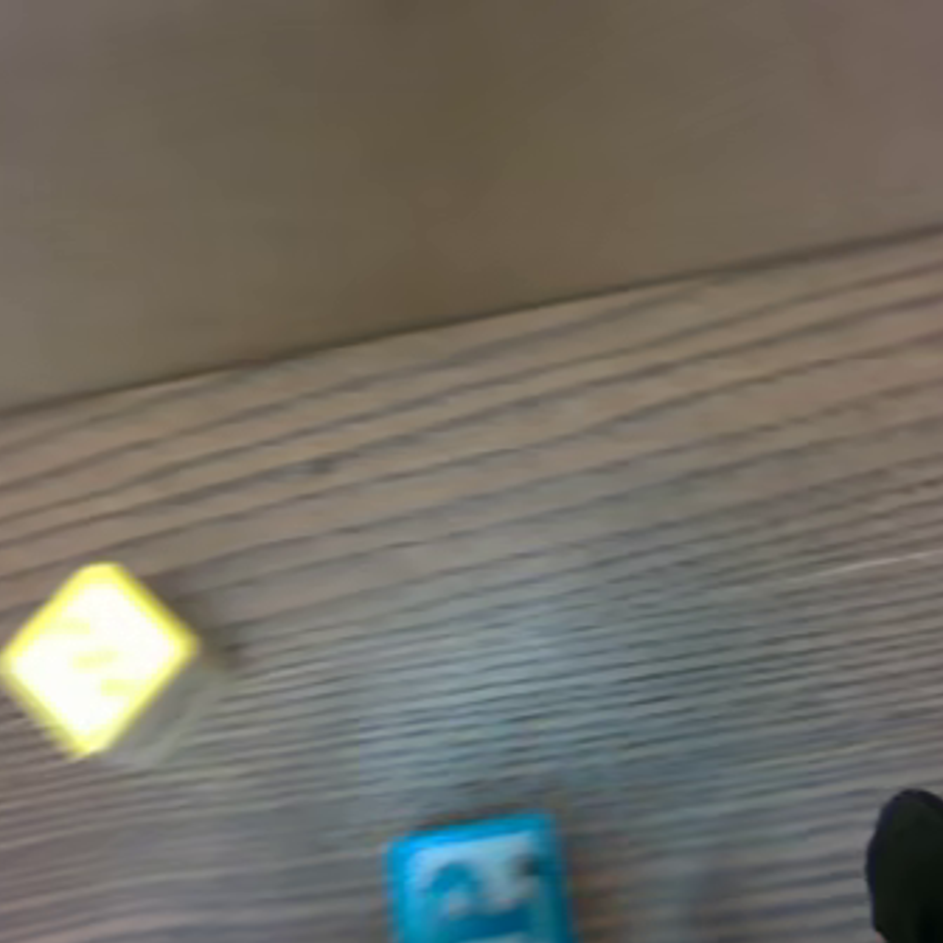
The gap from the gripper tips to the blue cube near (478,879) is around 74 millimetres.
